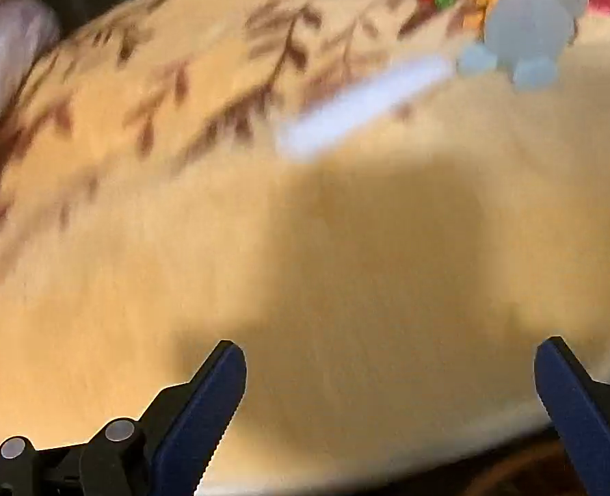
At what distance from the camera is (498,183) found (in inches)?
6.52

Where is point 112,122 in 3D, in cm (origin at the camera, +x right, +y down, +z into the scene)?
(-17.1, -10.4, 32.7)

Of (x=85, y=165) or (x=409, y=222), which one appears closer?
(x=409, y=222)

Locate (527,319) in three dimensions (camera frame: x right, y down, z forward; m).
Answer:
(0.079, 0.026, 0.134)

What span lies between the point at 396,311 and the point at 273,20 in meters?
0.325

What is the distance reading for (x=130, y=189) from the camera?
0.255 m

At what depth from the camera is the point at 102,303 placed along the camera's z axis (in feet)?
0.620

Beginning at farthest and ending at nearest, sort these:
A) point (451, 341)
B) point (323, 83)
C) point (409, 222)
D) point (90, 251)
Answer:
point (323, 83) > point (90, 251) > point (409, 222) > point (451, 341)

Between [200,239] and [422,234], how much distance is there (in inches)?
4.14

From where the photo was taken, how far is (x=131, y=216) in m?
0.229

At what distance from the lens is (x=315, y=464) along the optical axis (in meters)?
0.149

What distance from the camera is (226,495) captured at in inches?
6.03

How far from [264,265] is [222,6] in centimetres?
38.5

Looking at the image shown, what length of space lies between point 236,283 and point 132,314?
0.053 metres

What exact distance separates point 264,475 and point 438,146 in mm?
170

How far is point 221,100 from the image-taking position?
0.300 metres

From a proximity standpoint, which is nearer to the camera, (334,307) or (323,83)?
(334,307)

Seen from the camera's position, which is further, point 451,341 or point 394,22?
point 394,22

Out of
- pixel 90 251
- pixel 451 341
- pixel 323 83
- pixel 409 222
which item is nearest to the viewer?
pixel 451 341

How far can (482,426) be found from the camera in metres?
0.138

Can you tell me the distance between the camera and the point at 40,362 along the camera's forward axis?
175mm

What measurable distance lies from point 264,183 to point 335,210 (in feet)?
0.153

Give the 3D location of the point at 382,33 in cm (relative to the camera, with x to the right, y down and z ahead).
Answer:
(5.8, -17.9, 31.6)
